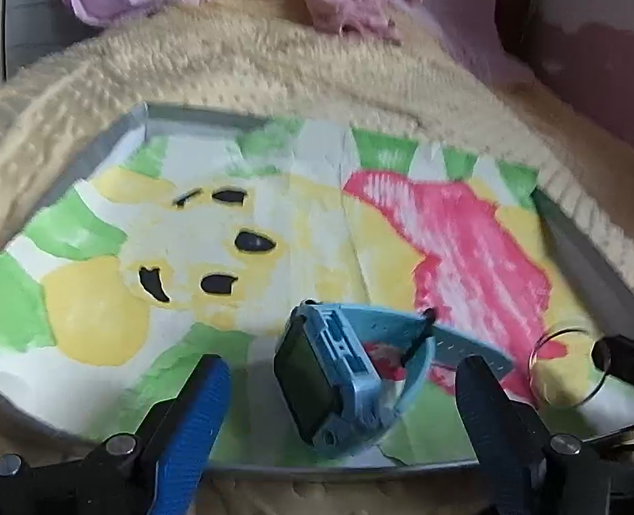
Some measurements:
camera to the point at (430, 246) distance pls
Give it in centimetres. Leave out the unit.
27.1

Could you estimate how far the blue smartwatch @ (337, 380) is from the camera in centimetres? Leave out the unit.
12.2

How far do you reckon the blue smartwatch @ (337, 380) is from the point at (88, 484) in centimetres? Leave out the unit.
7.9

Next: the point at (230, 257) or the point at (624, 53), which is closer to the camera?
point at (230, 257)

